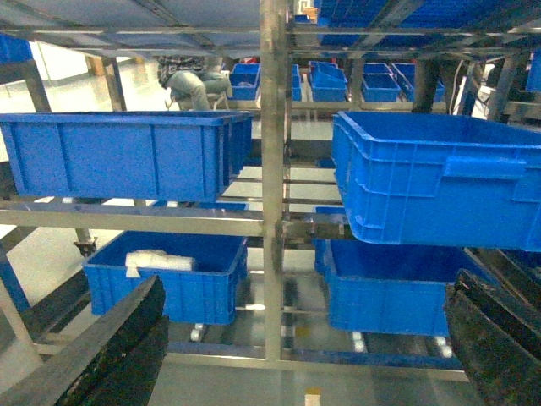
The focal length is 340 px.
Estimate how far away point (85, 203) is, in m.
0.750
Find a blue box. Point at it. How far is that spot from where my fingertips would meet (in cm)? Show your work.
Where the fingertips would meet: at (307, 288), depth: about 10.0 cm
Blue box: at (199, 296), depth: about 92.5 cm
Ahead = object depth - fingertip depth = 92.5 - 10.0 = 82.5 cm
Right of the fingertips: about -21.9 cm
Down from the fingertips: about 20.8 cm
Distance = sqrt(ahead^2 + right^2 + down^2) = sqrt(82.5^2 + (-21.9)^2 + 20.8^2) = 87.9 cm
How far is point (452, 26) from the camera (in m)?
0.770
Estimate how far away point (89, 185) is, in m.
0.718
